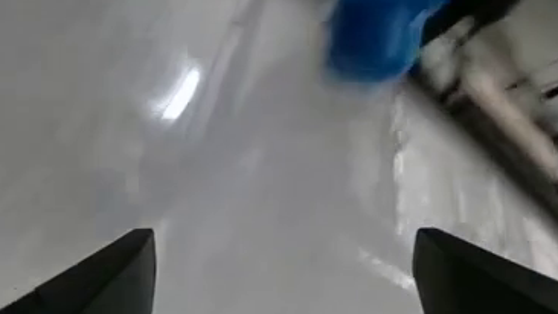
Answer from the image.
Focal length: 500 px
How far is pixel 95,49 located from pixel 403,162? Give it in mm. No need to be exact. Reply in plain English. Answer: The distance is about 258 millimetres.
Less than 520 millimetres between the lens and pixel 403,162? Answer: Yes.
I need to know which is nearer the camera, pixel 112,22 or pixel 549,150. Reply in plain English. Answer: Pixel 112,22 is closer to the camera.
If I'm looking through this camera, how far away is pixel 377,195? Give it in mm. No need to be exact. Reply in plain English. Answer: 351 millimetres from the camera.
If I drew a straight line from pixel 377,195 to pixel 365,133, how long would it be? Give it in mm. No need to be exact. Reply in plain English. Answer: Roughly 52 millimetres in a straight line.
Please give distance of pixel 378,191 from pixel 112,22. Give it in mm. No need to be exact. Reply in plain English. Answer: Roughly 210 millimetres in a straight line.
